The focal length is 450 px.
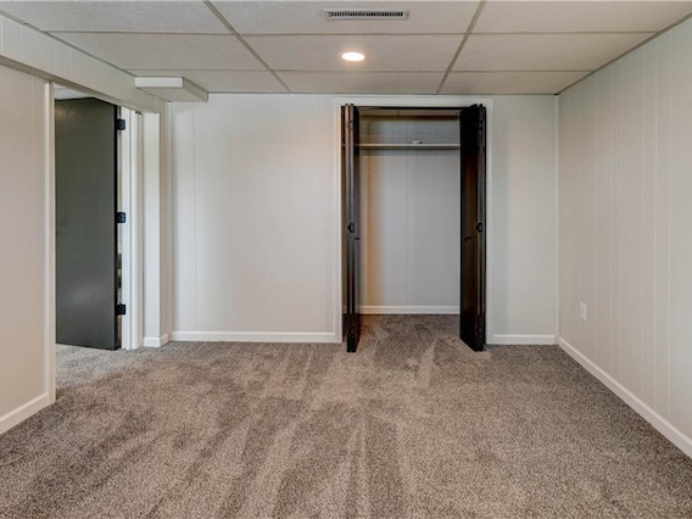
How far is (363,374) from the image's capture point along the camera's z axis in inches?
126

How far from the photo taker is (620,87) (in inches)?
110

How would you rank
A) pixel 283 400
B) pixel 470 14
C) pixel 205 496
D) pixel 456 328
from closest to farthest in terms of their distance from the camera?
pixel 205 496, pixel 470 14, pixel 283 400, pixel 456 328

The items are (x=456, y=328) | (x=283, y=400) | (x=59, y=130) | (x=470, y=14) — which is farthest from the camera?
(x=456, y=328)

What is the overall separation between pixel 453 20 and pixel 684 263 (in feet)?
5.48

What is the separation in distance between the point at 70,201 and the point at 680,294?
4.31 m

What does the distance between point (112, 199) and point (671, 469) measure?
159 inches

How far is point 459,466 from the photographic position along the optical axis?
2.03 metres

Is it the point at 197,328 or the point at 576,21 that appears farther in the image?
the point at 197,328

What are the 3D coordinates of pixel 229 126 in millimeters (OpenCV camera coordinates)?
(-1019, -1166, 3914)

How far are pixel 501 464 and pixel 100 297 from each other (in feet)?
10.9

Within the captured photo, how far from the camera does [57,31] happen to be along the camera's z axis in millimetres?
2430

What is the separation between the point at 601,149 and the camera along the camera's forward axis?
307 cm

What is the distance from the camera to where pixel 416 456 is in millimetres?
2113

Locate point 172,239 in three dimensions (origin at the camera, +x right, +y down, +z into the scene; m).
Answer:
(-1.56, -0.18, 4.03)

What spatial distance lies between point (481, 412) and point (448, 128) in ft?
10.9

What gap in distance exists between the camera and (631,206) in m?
2.70

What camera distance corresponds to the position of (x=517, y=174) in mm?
3894

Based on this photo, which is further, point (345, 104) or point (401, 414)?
point (345, 104)

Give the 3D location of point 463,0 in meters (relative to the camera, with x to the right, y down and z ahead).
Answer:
(0.54, -1.18, 2.06)

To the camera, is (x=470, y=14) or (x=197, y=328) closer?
(x=470, y=14)

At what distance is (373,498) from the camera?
5.88 feet

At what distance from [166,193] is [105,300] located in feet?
3.42
